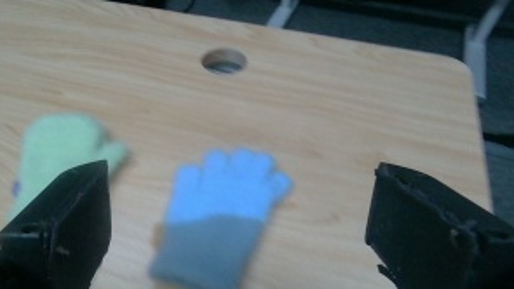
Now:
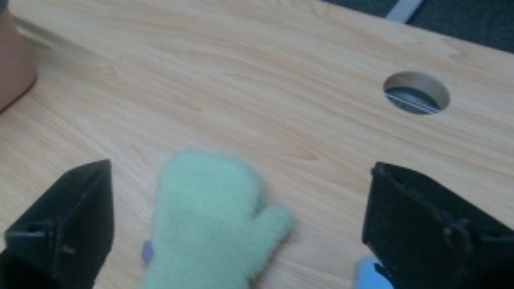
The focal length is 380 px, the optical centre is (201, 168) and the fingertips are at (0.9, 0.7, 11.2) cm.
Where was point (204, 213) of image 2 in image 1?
[57, 153]
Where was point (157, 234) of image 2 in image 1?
[22, 174]
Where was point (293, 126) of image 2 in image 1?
[133, 93]
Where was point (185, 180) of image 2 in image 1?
[43, 133]
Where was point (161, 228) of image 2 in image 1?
[25, 170]
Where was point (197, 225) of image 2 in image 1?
[53, 162]
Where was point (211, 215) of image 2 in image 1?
[63, 152]
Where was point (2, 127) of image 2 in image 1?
out of view
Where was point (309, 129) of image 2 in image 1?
[145, 94]
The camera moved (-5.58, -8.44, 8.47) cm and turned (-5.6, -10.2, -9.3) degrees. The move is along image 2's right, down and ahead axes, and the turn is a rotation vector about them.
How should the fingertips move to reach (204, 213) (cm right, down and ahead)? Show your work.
Match in image 1: (57, 153)
Lens distortion: small
Corrected for the turn = (57, 153) rotated by (5.6, 10.2, 9.3) degrees = (136, 100)
Disparity in y = 100 - 213 = -113 px
Pixels from centre = 100 - 168 = -68 px
Depth = (focal length · move down - pixels from centre · move ahead) / disparity = (380 · (-8.44) - (-68) · 8.47) / (-113) = (-3207.2 - (-575.96)) / (-113) = -2631.24 / (-113) = 23.3 cm
Right of the camera = (x - centre x) · depth / focal length = (204 - 201) · 23.3 / 380 = 0.2 cm
Down from the camera = (y - centre y) · depth / focal length = (213 - 168) · 23.3 / 380 = 2.8 cm
Offset = (right, down, depth) - fingertips = (0.2, 2.8, 23.3) - (0.9, 0.7, 11.2) = (-0.7, 2.1, 12.1) cm
Would the fingertips close on that exact spot? no
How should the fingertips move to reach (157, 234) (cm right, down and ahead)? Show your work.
Match in image 1: (22, 174)
Lens distortion: small
Corrected for the turn = (22, 174) rotated by (5.6, 10.2, 9.3) degrees = (102, 116)
Disparity in y = 116 - 234 = -118 px
Pixels from centre = 116 - 168 = -52 px
Depth = (focal length · move down - pixels from centre · move ahead) / disparity = (380 · (-8.44) - (-52) · 8.47) / (-118) = (-3207.2 - (-440.44)) / (-118) = -2766.76 / (-118) = 23.4 cm
Right of the camera = (x - centre x) · depth / focal length = (157 - 201) · 23.4 / 380 = -2.7 cm
Down from the camera = (y - centre y) · depth / focal length = (234 - 168) · 23.4 / 380 = 4.1 cm
Offset = (right, down, depth) - fingertips = (-2.7, 4.1, 23.4) - (0.9, 0.7, 11.2) = (-3.6, 3.4, 12.2) cm
Would the fingertips close on that exact spot? no
